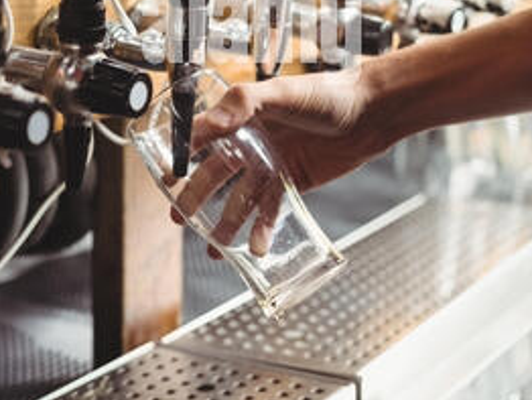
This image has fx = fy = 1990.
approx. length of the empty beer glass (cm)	15.0
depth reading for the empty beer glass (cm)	119.6
